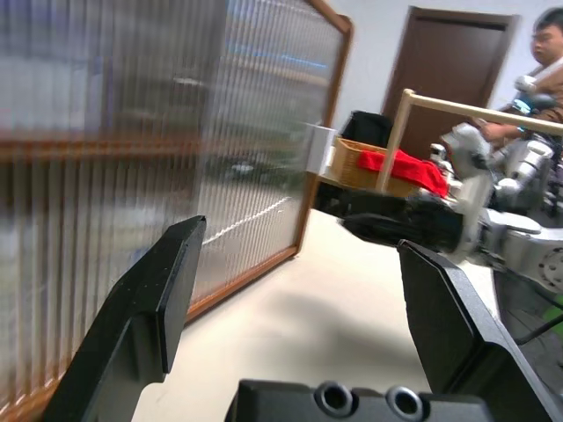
1. Give the depth of point (54, 312) relative to the camera. A rough figure will do.
19 centimeters
2. Which is nearest the camera out of point (169, 362) and point (171, 70)?
point (169, 362)
3. checking depth order, point (287, 16) or point (506, 355) nearer the camera?
point (506, 355)
4. Depth of point (470, 352) from the viewer? A rough figure will do.
7 centimeters
